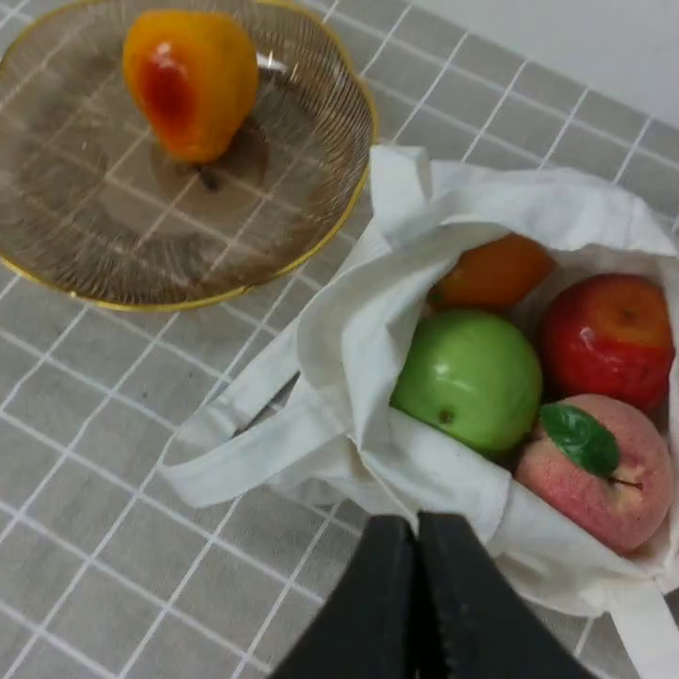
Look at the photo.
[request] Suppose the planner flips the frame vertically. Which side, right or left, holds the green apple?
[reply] Right
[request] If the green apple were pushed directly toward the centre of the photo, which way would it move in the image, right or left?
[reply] Left
